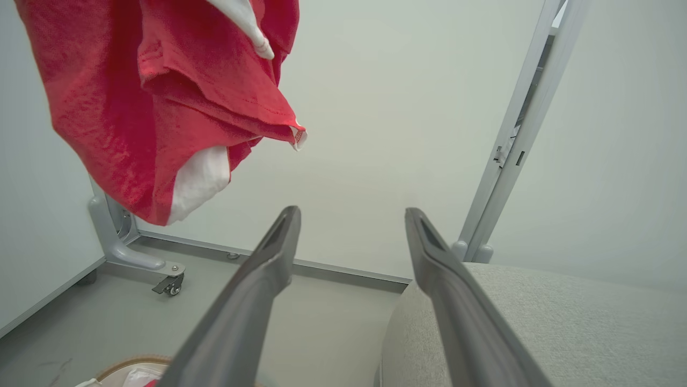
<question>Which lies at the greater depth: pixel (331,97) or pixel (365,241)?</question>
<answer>Pixel (365,241).</answer>
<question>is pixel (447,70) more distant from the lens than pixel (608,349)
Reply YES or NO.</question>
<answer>YES.</answer>
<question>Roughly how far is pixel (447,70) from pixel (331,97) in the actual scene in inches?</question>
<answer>10.0 in.</answer>
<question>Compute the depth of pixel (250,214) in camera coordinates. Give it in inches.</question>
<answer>29.1 in.</answer>
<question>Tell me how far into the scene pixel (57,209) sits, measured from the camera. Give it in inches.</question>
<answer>21.1 in.</answer>
